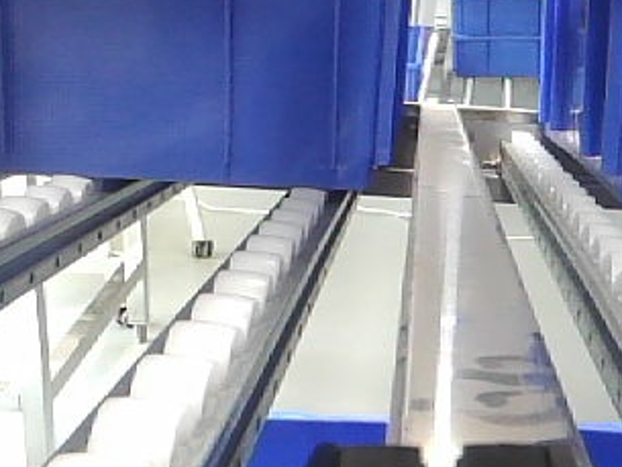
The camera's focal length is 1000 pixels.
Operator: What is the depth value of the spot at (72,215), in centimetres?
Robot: About 62.7 centimetres.
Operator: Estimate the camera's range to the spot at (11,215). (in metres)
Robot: Maybe 0.592 metres.
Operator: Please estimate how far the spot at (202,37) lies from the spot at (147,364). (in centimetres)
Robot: Close to 31.2 centimetres.
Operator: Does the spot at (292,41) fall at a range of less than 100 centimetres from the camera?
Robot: Yes.
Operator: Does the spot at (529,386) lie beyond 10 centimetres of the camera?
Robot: Yes.
